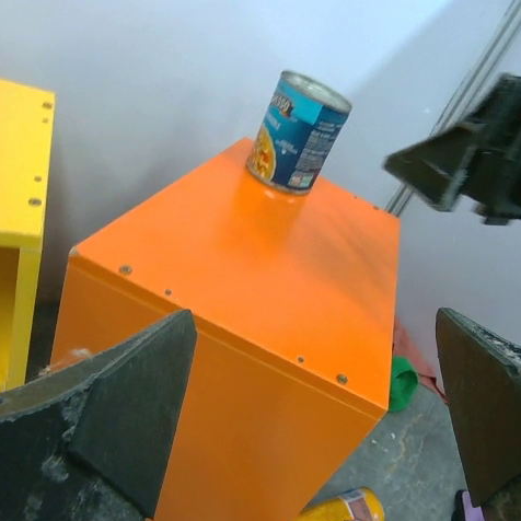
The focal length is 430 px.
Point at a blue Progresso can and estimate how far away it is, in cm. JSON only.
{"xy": [307, 114], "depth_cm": 43.8}
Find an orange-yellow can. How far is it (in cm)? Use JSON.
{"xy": [358, 506], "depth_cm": 54.2}
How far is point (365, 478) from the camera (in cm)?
65.4
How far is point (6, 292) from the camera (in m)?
0.416
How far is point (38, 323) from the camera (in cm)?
60.4
